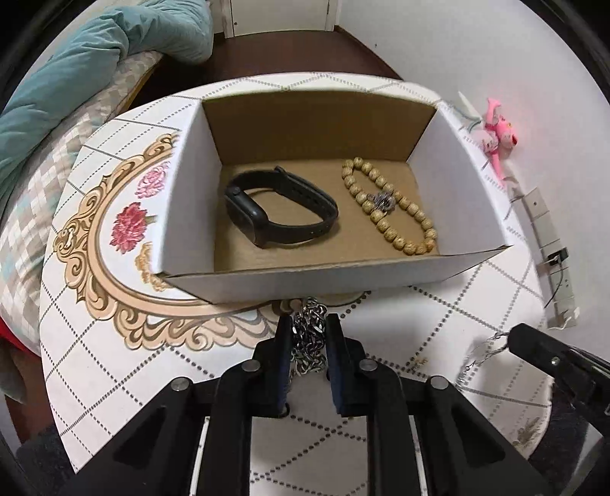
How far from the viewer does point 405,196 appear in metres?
0.179

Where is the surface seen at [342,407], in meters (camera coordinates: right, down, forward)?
(0.012, 0.048, 0.064)

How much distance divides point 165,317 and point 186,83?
55.28 inches

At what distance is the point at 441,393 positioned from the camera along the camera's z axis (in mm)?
58

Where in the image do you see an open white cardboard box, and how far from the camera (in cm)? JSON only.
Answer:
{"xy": [450, 160], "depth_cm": 13.5}

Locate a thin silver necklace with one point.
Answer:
(479, 353)

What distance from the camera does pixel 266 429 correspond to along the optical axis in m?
0.121

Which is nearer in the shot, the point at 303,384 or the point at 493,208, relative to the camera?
the point at 493,208

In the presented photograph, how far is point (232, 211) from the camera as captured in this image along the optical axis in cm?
14.5

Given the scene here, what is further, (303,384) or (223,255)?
(223,255)

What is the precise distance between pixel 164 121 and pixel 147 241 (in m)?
0.162

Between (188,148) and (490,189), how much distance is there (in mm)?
179

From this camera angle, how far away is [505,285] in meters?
0.164

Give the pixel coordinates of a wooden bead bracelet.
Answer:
[389, 206]

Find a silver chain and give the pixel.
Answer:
(310,336)

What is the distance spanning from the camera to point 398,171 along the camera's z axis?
0.615 ft

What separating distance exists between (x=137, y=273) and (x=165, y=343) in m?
0.060

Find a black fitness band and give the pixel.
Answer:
[280,208]

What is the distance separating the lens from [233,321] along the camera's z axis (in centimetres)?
14.3

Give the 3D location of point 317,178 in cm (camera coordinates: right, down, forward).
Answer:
(0.8, -6.4, 18.0)

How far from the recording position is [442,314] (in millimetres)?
153

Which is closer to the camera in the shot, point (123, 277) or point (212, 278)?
point (212, 278)

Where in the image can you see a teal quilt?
(76, 69)
